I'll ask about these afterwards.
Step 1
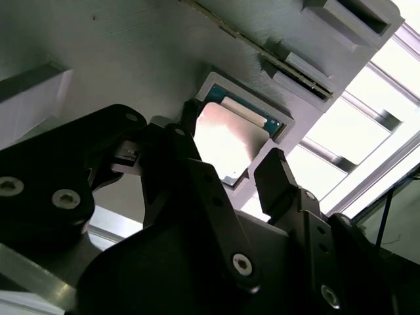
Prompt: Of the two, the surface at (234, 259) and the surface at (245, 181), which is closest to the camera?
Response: the surface at (234, 259)

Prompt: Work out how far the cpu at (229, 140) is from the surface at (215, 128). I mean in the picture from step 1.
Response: 0.012 m

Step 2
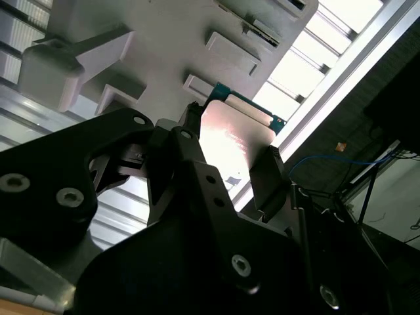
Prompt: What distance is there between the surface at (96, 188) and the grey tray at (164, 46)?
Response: 0.205 m

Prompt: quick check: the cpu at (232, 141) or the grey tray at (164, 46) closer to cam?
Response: the cpu

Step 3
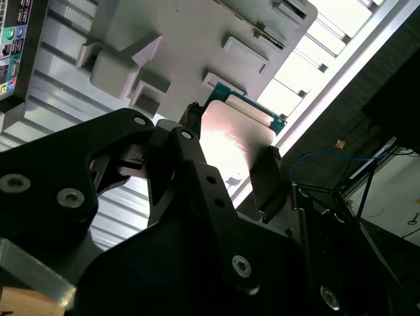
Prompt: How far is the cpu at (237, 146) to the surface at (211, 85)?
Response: 0.188 m

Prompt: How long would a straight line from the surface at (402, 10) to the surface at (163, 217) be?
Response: 0.359 m

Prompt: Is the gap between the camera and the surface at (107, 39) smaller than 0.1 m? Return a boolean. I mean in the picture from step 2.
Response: false

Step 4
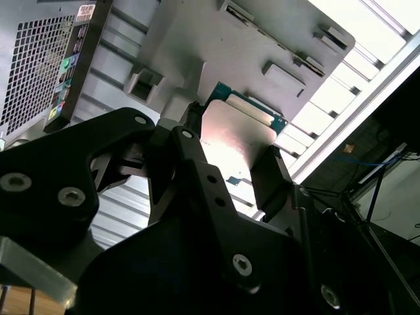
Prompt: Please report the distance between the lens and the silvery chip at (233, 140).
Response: 0.149 m

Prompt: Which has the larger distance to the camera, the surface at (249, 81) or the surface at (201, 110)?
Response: the surface at (249, 81)

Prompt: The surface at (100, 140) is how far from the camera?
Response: 0.088 m

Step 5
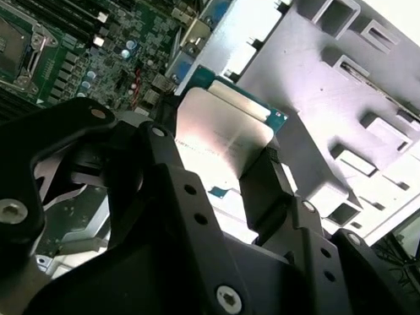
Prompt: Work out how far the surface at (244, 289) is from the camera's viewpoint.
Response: 0.068 m

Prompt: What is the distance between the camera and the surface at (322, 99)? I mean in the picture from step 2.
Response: 0.297 m

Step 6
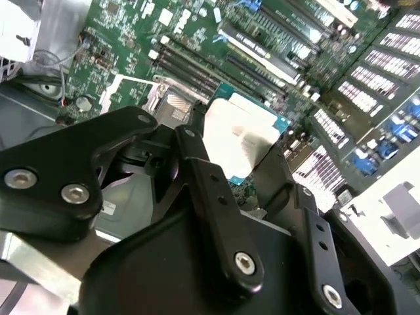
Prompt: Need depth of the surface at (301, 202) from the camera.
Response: 0.109 m

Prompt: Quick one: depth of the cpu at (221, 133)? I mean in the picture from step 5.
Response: 0.148 m

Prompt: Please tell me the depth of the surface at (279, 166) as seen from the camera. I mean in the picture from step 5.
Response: 0.145 m

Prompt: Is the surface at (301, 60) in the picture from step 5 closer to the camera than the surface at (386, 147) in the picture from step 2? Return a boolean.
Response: true

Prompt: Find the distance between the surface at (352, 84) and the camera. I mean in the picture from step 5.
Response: 0.356 m

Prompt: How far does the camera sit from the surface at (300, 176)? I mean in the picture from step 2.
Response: 1.339 m

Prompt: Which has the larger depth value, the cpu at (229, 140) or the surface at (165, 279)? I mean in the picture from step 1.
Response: the cpu at (229, 140)

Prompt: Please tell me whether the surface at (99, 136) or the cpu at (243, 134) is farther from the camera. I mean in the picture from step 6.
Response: the cpu at (243, 134)

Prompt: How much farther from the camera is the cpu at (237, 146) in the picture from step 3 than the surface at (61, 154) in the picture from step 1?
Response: 0.078 m

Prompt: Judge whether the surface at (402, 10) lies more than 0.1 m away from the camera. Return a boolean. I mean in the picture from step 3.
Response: true

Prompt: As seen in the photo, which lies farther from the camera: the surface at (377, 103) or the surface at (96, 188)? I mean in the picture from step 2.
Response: the surface at (377, 103)

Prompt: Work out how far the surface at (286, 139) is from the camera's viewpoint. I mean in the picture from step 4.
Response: 0.383 m

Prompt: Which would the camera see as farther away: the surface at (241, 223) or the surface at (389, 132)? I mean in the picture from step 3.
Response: the surface at (389, 132)

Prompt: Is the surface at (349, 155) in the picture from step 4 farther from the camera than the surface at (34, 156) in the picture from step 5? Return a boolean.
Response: true

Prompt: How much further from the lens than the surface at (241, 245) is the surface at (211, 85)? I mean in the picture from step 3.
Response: 0.254 m

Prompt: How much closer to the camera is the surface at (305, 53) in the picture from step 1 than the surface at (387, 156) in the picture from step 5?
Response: 0.265 m

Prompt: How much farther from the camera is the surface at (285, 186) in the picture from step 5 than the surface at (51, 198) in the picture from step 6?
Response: 0.070 m

